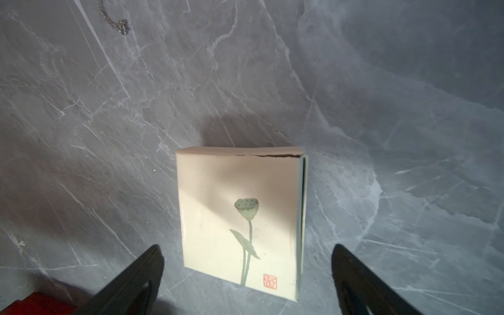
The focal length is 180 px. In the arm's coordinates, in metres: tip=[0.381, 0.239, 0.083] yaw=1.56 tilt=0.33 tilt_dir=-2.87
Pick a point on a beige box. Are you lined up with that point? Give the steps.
Beige box: at (242, 188)
Going straight down, the gripper lands at: (250, 230)
Gap right in the picture ≈ -0.005 m
Gap up in the picture ≈ 0.026 m
Picture right, in the arm's axes = (cos(yaw), sin(yaw)) = (cos(1.56), sin(1.56)) = (0.011, 1.000)
Picture up, in the arm's axes = (-sin(yaw), cos(yaw)) = (-1.000, 0.011)
Move = gap right · picture right + gap up · picture up = -0.005 · (0.011, 1.000) + 0.026 · (-1.000, 0.011) = (-0.026, -0.005) m
New position = tip + move = (0.381, 0.239) + (-0.026, -0.005) = (0.355, 0.234) m
Length of the move = √((-0.026)² + (-0.005)²) = 0.026 m
Lined up (within 0.02 m)? 0.026 ≥ 0.02, so no
